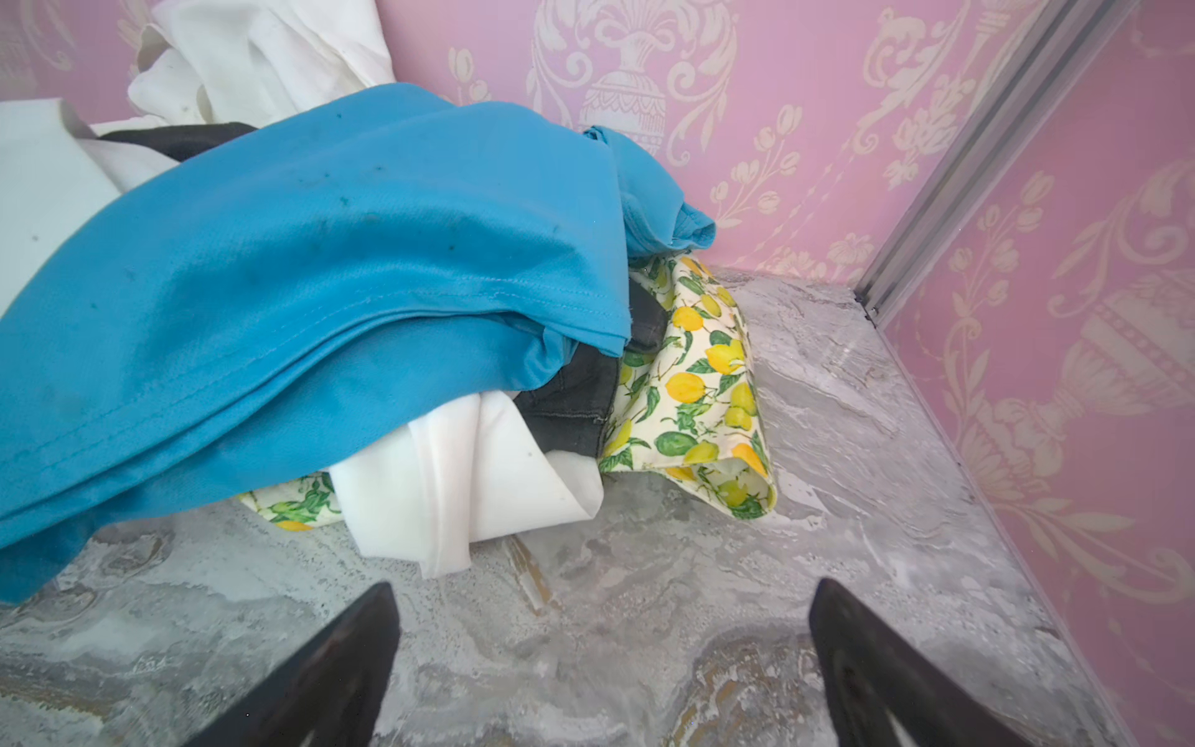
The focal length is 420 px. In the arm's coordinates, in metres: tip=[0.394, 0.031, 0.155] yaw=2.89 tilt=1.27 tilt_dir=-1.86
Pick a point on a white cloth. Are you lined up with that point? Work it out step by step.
White cloth: pixel (458, 480)
Going straight down, the gripper lands at: (557, 716)
Gap right in the image ≈ -0.053 m
Gap up in the image ≈ 0.071 m
Image right, in the arm's axes = (cos(yaw), sin(yaw)) = (cos(2.89), sin(2.89)) = (-0.969, 0.249)
Image up, in the arm's axes = (-sin(yaw), cos(yaw)) = (-0.249, -0.969)
Move = gap right · image right + gap up · image up = -0.053 · (-0.969, 0.249) + 0.071 · (-0.249, -0.969) = (0.034, -0.082) m
Target = tip + move = (0.394, 0.031) + (0.034, -0.082) = (0.428, -0.051) m
Distance to move = √(0.034² + (-0.082)²) = 0.089 m
Lined up (within 0.02 m)? 0.089 ≥ 0.02, so no
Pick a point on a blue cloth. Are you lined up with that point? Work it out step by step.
Blue cloth: pixel (375, 263)
Going straight down, the gripper lands at: (557, 716)
Gap right in the image ≈ -0.097 m
Gap up in the image ≈ 0.131 m
Image right, in the arm's axes = (cos(yaw), sin(yaw)) = (cos(2.89), sin(2.89)) = (-0.969, 0.249)
Image up, in the arm's axes = (-sin(yaw), cos(yaw)) = (-0.249, -0.969)
Move = gap right · image right + gap up · image up = -0.097 · (-0.969, 0.249) + 0.131 · (-0.249, -0.969) = (0.061, -0.151) m
Target = tip + move = (0.394, 0.031) + (0.061, -0.151) = (0.455, -0.120) m
Distance to move = √(0.061² + (-0.151)²) = 0.163 m
Lined up (within 0.02 m)? 0.163 ≥ 0.02, so no
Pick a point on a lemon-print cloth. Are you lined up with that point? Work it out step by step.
Lemon-print cloth: pixel (682, 431)
Going straight down, the gripper lands at: (557, 716)
Gap right in the image ≈ 0.064 m
Gap up in the image ≈ 0.121 m
Image right, in the arm's axes = (cos(yaw), sin(yaw)) = (cos(2.89), sin(2.89)) = (-0.969, 0.249)
Image up, in the arm's axes = (-sin(yaw), cos(yaw)) = (-0.249, -0.969)
Move = gap right · image right + gap up · image up = 0.064 · (-0.969, 0.249) + 0.121 · (-0.249, -0.969) = (-0.092, -0.101) m
Target = tip + move = (0.394, 0.031) + (-0.092, -0.101) = (0.302, -0.070) m
Distance to move = √((-0.092)² + (-0.101)²) = 0.137 m
Lined up (within 0.02 m)? 0.137 ≥ 0.02, so no
